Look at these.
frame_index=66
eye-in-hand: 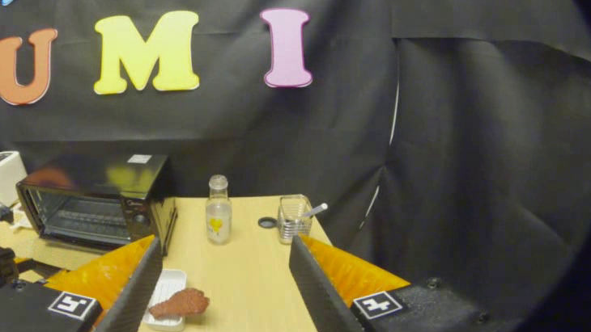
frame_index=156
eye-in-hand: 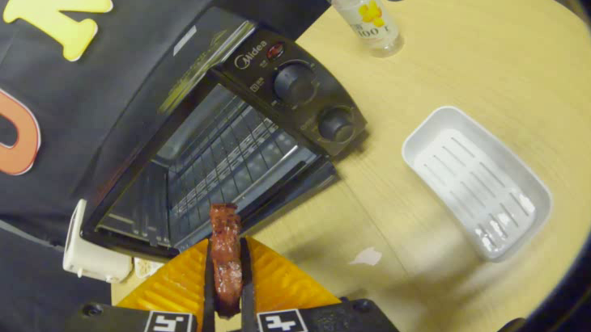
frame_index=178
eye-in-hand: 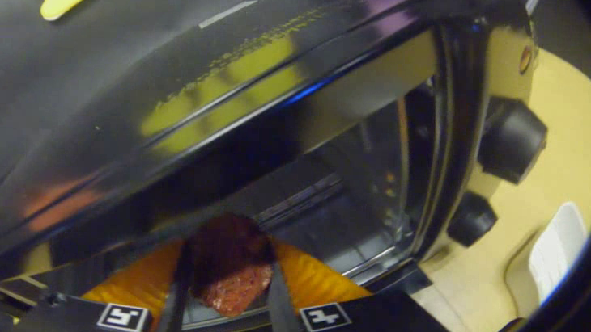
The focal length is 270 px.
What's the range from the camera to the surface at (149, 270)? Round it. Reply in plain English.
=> The z-distance from the camera to the surface at (149, 270) is 4 inches.
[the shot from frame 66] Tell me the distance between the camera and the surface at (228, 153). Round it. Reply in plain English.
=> Along the camera's viewing axis, the surface at (228, 153) is 33 inches out.
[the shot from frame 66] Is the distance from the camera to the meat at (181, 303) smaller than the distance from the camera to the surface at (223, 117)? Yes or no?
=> yes
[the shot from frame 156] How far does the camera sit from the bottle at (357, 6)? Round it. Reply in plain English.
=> From the lens, the bottle at (357, 6) is about 10 inches away.
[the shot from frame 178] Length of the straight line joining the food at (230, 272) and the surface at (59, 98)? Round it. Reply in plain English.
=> Straight-line distance, the food at (230, 272) to the surface at (59, 98): 17 inches.
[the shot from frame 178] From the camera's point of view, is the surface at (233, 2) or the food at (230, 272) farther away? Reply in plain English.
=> Looking at the food at (230, 272) and the surface at (233, 2), the one further back is the surface at (233, 2).
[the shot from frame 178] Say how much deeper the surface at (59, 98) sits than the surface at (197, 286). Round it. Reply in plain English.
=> Subtracting the depth of the surface at (197, 286) from that of the surface at (59, 98) gives 7 inches.
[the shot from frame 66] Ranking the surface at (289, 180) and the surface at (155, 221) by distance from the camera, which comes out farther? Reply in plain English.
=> Looking at the surface at (289, 180) and the surface at (155, 221), the one further back is the surface at (289, 180).
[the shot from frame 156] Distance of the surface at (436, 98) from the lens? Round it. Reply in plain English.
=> Along the camera's viewing axis, the surface at (436, 98) is 11 inches out.
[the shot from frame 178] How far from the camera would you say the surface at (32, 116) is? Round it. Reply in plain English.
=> The estimated depth of the surface at (32, 116) from the camera is 10 inches.
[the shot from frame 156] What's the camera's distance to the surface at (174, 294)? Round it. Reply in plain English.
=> The depth of the surface at (174, 294) is 3 inches.
